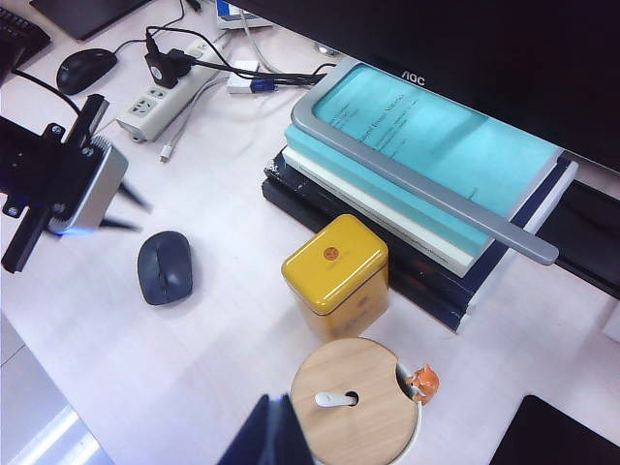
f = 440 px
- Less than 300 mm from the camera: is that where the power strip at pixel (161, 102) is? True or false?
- false
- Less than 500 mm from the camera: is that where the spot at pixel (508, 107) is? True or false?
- true
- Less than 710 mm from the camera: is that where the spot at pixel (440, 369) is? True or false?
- true
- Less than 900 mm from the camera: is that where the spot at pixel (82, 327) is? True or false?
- true
